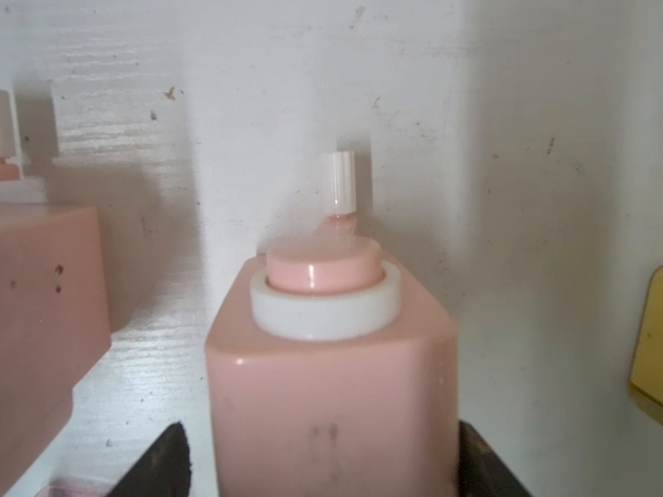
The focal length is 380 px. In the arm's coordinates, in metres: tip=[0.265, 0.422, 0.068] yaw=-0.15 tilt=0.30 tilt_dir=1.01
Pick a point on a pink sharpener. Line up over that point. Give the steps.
Pink sharpener: pixel (329, 401)
Going straight down, the gripper lands at: (316, 453)
Gap right in the picture: about 0.000 m
Gap up in the picture: about 0.026 m
Picture right, in the arm's axes = (cos(yaw), sin(yaw)) = (cos(-0.15), sin(-0.15)) = (0.989, -0.149)
Picture up, in the arm's axes = (-sin(yaw), cos(yaw)) = (0.149, 0.989)
Move = gap right * picture right + gap up * picture up = 0.000 * (0.989, -0.149) + 0.026 * (0.149, 0.989) = (0.004, 0.026) m
New position = tip + move = (0.265, 0.422) + (0.004, 0.026) = (0.269, 0.448) m
Length of the move = sqrt(0.004^2 + 0.026^2) = 0.026 m
Lined up to begin with (within 0.02 m)? 0.026 >= 0.02, so no
